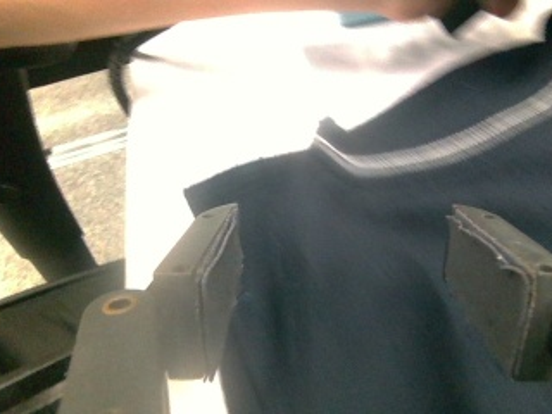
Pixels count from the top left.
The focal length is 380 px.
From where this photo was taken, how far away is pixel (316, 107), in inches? 8.5 in
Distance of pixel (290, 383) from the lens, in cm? 12.2 cm
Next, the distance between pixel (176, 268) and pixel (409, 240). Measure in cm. 10.9 cm
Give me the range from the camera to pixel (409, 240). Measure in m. 0.154 m
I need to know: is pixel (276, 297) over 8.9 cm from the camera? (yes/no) yes
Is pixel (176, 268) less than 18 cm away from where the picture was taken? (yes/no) yes
